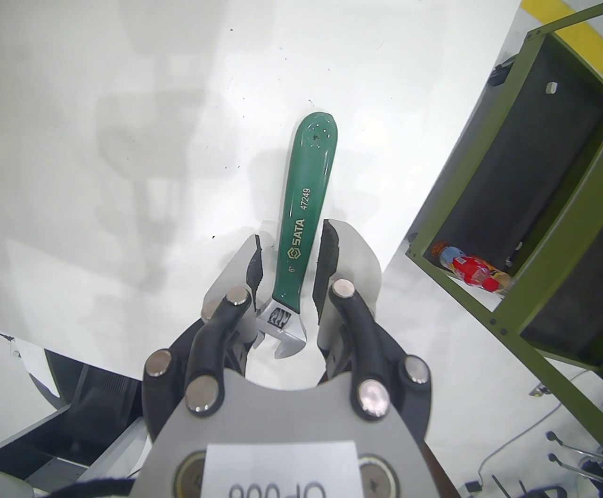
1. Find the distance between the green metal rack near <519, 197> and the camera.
620 millimeters
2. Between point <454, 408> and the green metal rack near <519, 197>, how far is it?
1209 millimeters
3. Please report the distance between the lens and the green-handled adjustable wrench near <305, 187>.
113 millimeters
